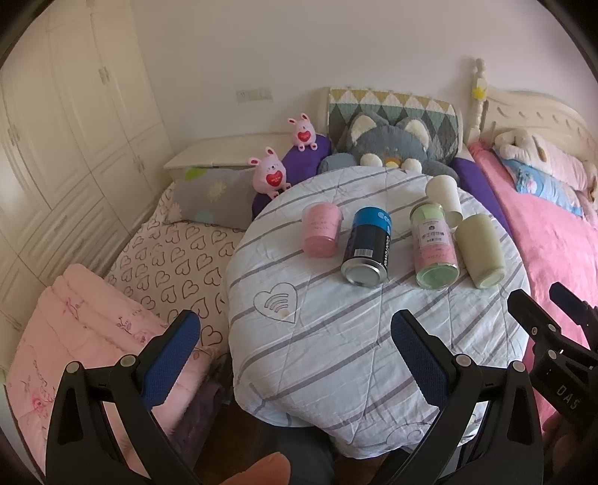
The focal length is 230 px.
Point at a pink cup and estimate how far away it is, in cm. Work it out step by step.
Location: (322, 218)
Edges: (321, 257), (322, 202)
Size in the image = √((322 − 321)² + (257 − 202)²) = 55 px
True size ≈ 8.6 cm
Distance from the camera = focal length × true size / size in the image = 230 × 8.6 / 55 = 36.0 cm
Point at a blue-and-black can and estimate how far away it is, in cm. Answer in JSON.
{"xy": [364, 266], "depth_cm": 28.7}
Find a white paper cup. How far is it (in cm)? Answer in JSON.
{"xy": [441, 189], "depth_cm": 36.3}
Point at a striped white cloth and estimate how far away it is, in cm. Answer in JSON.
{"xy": [316, 357], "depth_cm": 26.2}
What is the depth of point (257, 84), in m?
1.171
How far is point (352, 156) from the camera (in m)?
0.952
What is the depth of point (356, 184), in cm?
49.1
